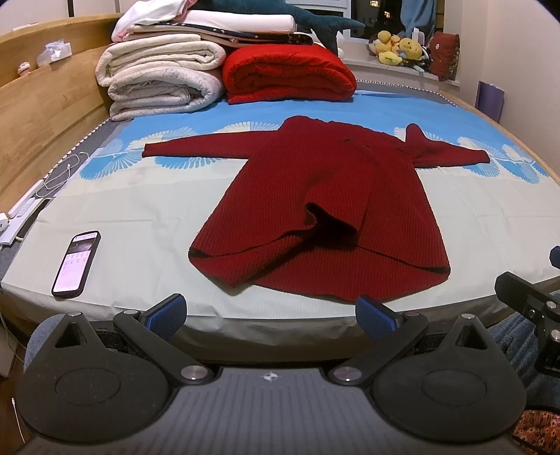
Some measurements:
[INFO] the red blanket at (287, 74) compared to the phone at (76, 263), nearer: phone
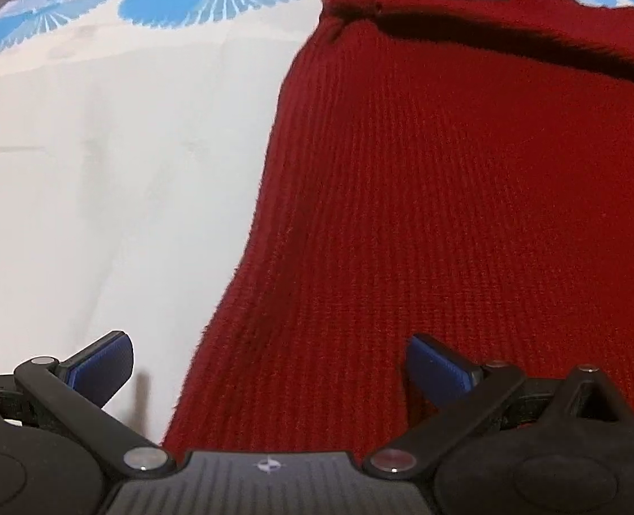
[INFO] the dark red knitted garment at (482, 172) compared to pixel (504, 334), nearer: pixel (504, 334)
